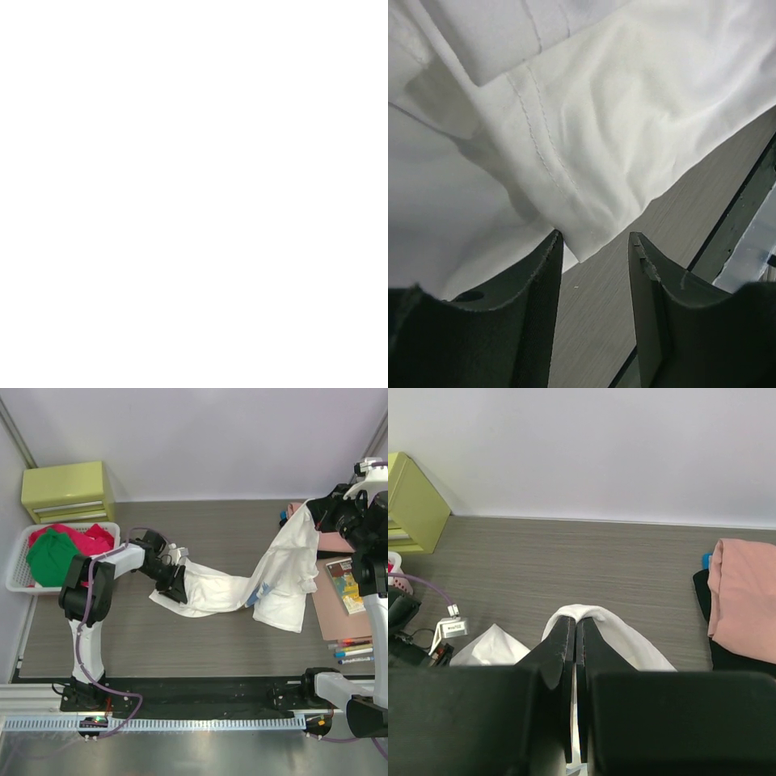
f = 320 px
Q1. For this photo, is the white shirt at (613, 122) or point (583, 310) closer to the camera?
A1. white shirt at (613, 122)

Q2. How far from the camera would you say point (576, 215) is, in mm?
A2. 139

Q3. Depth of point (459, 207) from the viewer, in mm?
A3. 120

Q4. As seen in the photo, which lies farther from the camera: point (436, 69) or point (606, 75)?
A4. point (606, 75)

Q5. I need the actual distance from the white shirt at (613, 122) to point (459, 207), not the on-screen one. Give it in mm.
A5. 71

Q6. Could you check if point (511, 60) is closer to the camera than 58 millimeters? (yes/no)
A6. no

